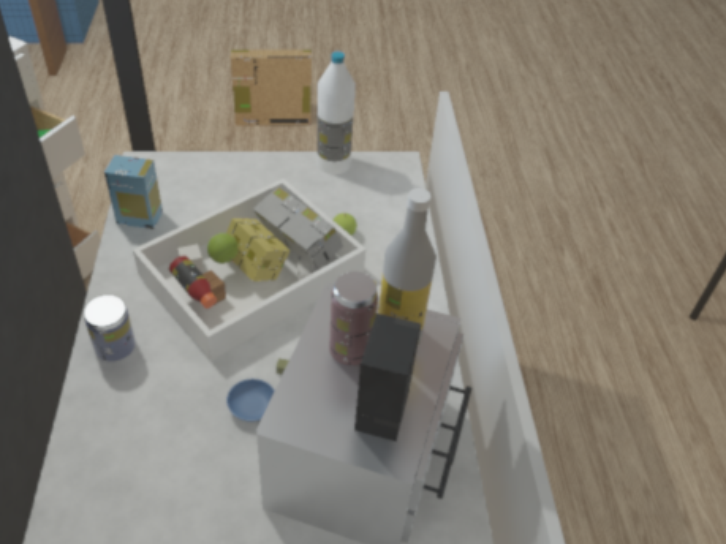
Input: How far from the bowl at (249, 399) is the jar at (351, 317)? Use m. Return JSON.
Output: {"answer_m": 0.41}
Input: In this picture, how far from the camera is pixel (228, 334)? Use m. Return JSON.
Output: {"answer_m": 1.46}
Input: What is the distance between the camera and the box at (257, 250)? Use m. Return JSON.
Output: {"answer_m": 1.57}
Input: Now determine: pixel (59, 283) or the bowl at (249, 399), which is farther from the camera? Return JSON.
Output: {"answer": "pixel (59, 283)"}
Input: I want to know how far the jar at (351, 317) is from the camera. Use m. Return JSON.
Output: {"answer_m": 1.10}
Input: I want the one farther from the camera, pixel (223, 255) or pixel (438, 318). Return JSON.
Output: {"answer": "pixel (223, 255)"}
